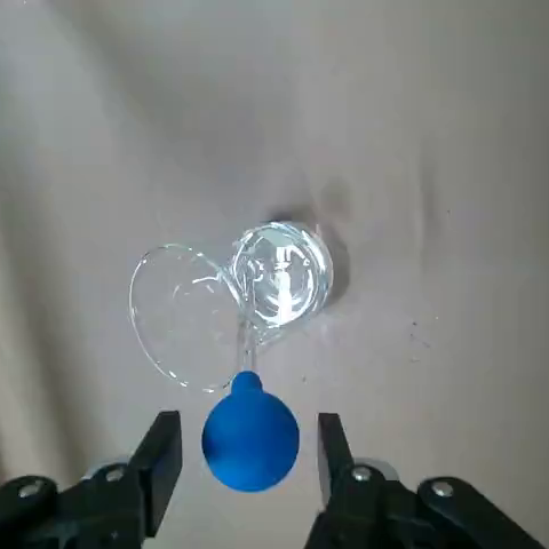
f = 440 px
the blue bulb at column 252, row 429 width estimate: 3 cm
